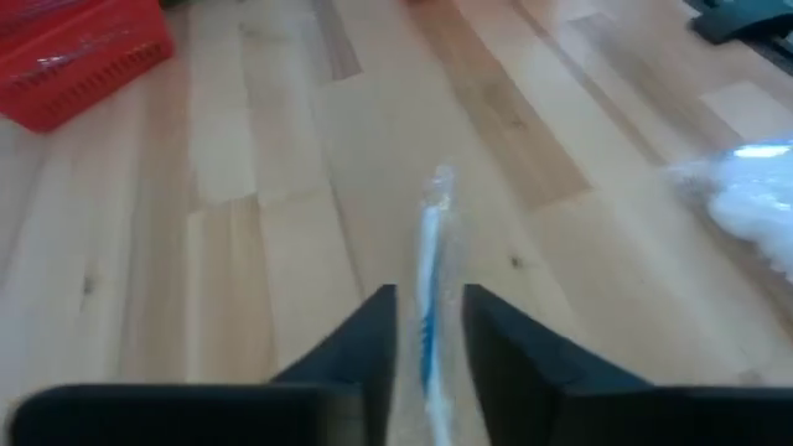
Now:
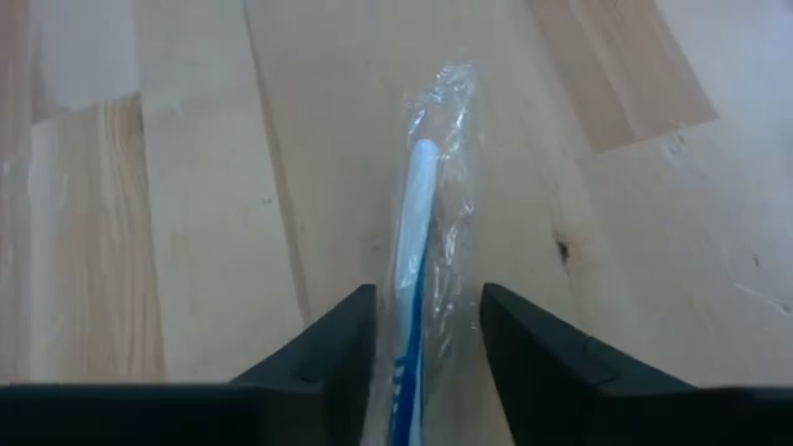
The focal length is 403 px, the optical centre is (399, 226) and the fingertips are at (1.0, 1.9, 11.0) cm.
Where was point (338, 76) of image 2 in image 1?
[377, 176]
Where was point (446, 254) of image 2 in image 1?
[447, 262]
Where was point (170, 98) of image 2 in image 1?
[276, 194]
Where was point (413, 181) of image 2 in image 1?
[425, 226]
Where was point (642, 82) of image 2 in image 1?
[550, 172]
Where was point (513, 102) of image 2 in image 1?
[478, 183]
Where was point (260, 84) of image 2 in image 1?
[331, 184]
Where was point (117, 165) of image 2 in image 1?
[243, 233]
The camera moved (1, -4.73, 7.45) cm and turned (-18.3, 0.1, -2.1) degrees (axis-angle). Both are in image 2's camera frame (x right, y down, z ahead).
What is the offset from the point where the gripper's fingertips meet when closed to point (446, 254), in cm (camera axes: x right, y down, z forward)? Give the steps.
Match in image 1: (447, 262)
Lens distortion: small
Corrected for the turn = (447, 262) rotated by (18.3, -0.1, 2.1) degrees = (448, 133)
Shift in y = 133 - 254 = -121 px
Pixels from centre = 133 - 226 = -93 px
Depth = (focal length * move down - pixels from centre * move ahead) / shift = (403 * (-4.73) - (-93) * 7.45) / (-121) = (-1906.19 - (-692.85)) / (-121) = -1213.34 / (-121) = 10.0 cm
Right of the camera = (x - centre x) * depth / focal length = (446 - 399) * 10.0 / 403 = 1.2 cm
Down from the camera = (y - centre y) * depth / focal length = (254 - 226) * 10.0 / 403 = 0.7 cm
From the fingertips = (right, down, depth) - fingertips = (1.2, 0.7, 10.0) - (1.0, 1.9, 11.0) = (0.2, -1.2, -1.0) cm
Between the fingers? maybe
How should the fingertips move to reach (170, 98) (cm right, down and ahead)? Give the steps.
Match in image 1: (276, 194)
Lens distortion: small
Corrected for the turn = (276, 194) rotated by (18.3, -0.1, 2.1) degrees = (269, 51)
Shift in x = 269 - 170 = 99 px
Pixels from centre = 269 - 399 = -130 px
Depth = (focal length * move right - pixels from centre * move ahead) / shift = (403 * 1 - (-130) * 7.45) / 99 = (403 - (-968.5)) / 99 = 1371.5 / 99 = 13.9 cm
Right of the camera = (x - centre x) * depth / focal length = (170 - 399) * 13.9 / 403 = -7.9 cm
Down from the camera = (y - centre y) * depth / focal length = (98 - 226) * 13.9 / 403 = -4.4 cm
From the fingertips = (right, down, depth) - fingertips = (-7.9, -4.4, 13.9) - (1.0, 1.9, 11.0) = (-8.9, -6.3, 2.9) cm
Between the fingers? no
